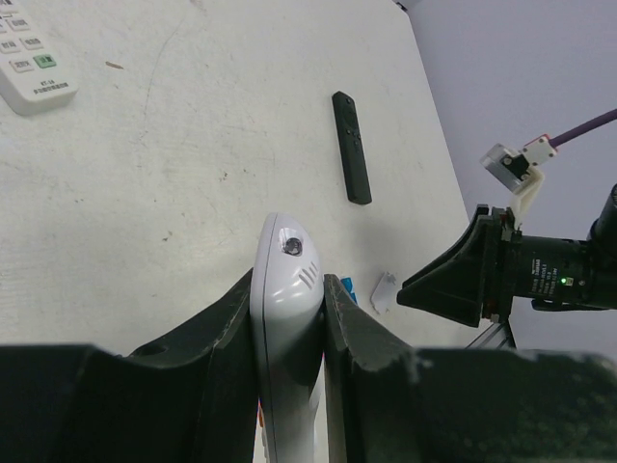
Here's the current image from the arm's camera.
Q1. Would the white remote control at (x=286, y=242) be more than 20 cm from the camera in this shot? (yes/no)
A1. no

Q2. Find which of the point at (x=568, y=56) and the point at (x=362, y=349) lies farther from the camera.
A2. point at (x=568, y=56)

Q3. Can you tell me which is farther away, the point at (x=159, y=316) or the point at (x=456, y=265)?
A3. point at (x=456, y=265)

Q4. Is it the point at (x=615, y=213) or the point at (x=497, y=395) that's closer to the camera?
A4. point at (x=497, y=395)

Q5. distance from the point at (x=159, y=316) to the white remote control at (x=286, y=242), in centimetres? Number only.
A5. 16.7

